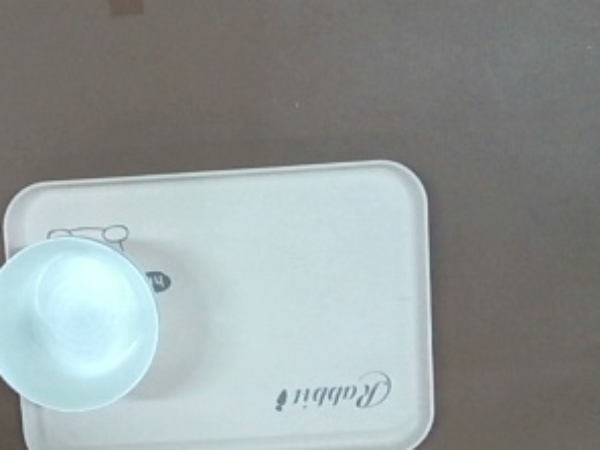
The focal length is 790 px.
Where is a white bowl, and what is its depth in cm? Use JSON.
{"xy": [71, 315], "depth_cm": 56.8}
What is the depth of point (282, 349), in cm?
58.5
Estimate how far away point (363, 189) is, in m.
0.568
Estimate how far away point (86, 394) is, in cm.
55.0
